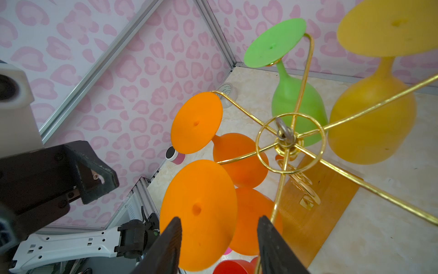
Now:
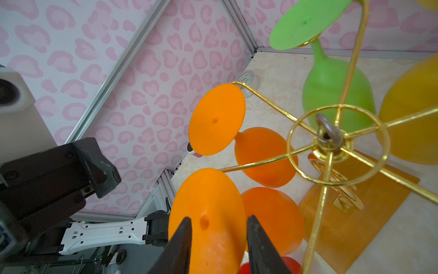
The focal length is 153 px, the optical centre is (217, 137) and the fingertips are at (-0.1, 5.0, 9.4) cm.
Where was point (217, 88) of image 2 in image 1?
[198, 95]
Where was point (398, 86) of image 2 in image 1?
[340, 101]
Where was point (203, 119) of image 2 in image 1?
[184, 123]
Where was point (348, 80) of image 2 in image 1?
[301, 93]
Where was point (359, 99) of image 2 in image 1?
[313, 111]
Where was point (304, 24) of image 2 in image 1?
[271, 48]
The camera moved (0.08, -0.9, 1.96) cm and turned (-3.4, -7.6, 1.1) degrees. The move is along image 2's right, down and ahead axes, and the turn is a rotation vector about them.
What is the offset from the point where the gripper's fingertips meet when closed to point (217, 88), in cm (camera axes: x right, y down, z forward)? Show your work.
Same point in image 1: (198, 95)
Lens distortion: small
With the camera's turn undone = (198, 95) rotated by (3.4, 7.6, -1.1) degrees = (217, 86)
Disparity in y = 86 - 88 = -2 px, too small to triangulate
Estimated depth ≈ 17.3 cm
Right of the camera ≈ 0.0 cm
Down from the camera ≈ -5.2 cm
Offset = (right, down, depth) - fingertips = (0.0, -5.2, 17.3) - (-0.1, 5.0, 9.4) = (0.1, -10.2, 7.9) cm
Between the fingers? no
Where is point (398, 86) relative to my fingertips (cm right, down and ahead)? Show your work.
Same point in image 1: (340, 101)
Lens distortion: small
With the camera's turn undone = (340, 101) rotated by (3.4, 7.6, -1.1) degrees = (379, 83)
Disparity in x = 379 - 398 = -19 px
Pixels from centre = 379 - 217 = 162 px
Depth = (focal length × move right - pixels from centre × move ahead) / disparity = (153 × 0.08 - 162 × 1.96) / (-19) = (12.24 - 317.52) / (-19) = -305.28 / (-19) = 16.1 cm
Right of the camera ≈ 19.1 cm
Down from the camera ≈ -5.0 cm
Offset = (right, down, depth) - fingertips = (19.1, -5.0, 16.1) - (-0.1, 5.0, 9.4) = (19.2, -10.0, 6.7) cm
Between the fingers? no
